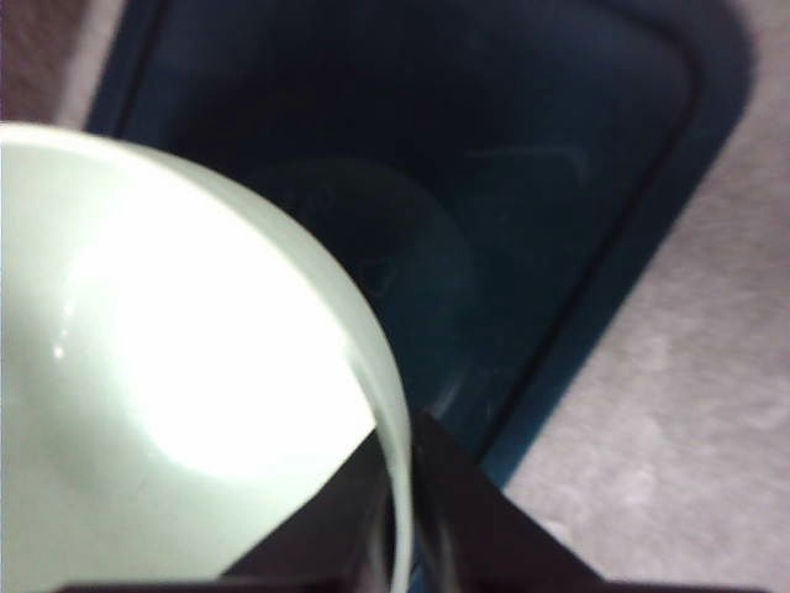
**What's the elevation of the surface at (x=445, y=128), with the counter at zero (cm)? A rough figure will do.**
About 0 centimeters

